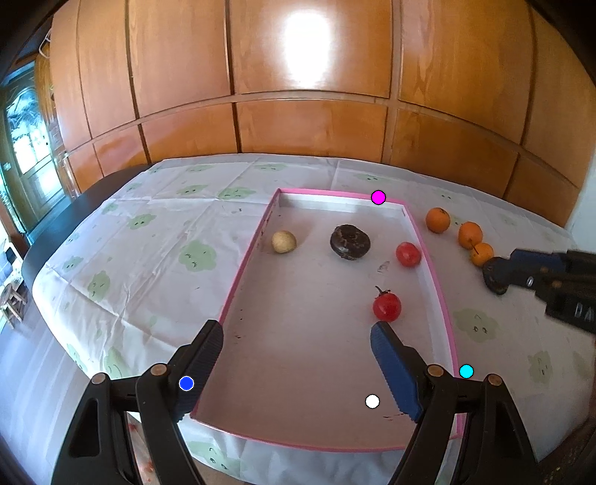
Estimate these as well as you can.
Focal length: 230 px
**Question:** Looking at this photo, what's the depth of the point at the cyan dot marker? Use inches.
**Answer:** about 6.1 in

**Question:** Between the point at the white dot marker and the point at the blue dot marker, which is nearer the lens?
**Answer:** the point at the blue dot marker

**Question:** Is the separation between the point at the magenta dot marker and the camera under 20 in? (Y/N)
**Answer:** Y

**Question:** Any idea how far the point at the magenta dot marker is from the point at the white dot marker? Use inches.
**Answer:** about 10.5 in

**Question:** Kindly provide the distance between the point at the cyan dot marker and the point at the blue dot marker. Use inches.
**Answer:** about 9.0 in

